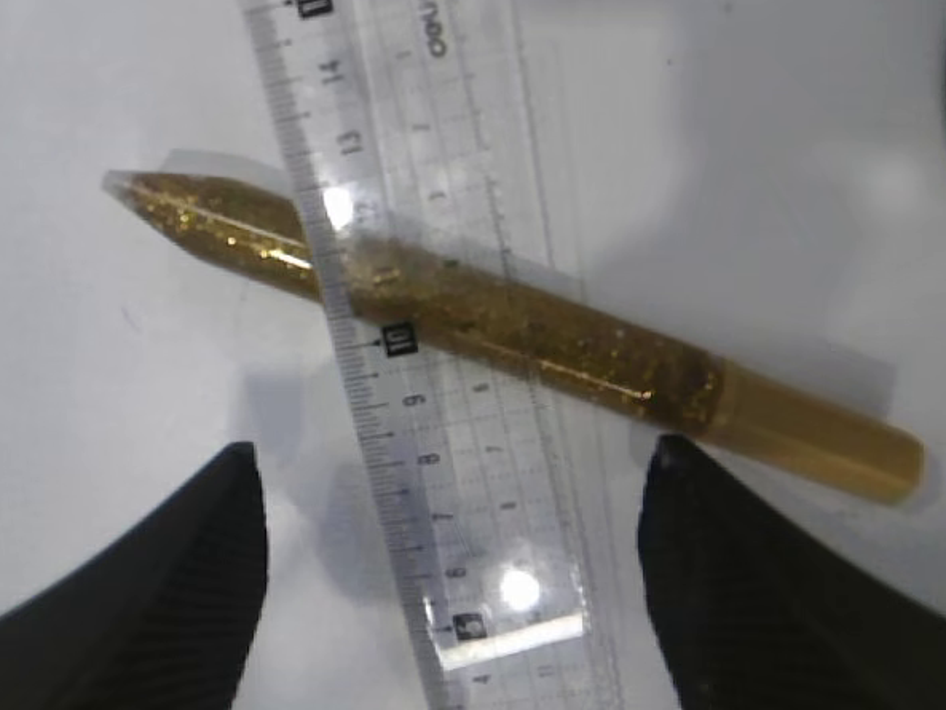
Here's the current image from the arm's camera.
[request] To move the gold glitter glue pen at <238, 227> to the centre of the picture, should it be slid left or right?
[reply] right
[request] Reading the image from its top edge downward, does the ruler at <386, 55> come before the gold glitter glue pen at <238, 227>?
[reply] yes
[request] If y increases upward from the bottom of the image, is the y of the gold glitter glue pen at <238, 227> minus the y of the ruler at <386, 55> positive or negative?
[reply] negative
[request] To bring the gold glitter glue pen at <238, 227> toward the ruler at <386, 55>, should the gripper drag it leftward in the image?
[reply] no
